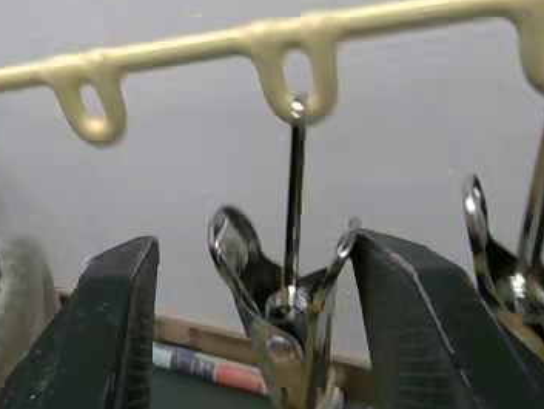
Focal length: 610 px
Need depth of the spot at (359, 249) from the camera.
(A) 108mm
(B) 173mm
(A)
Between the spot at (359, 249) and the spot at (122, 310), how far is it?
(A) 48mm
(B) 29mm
(A)
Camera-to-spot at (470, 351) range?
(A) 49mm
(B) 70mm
(B)
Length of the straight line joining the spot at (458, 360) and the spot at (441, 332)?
4mm.
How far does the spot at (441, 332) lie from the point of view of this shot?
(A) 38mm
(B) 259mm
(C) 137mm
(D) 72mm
(D)
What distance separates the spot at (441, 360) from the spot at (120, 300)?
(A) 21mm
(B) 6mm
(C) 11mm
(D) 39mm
(D)
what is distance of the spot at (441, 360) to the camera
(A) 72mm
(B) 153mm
(A)
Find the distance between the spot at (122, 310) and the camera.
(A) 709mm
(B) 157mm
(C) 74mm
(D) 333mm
(C)
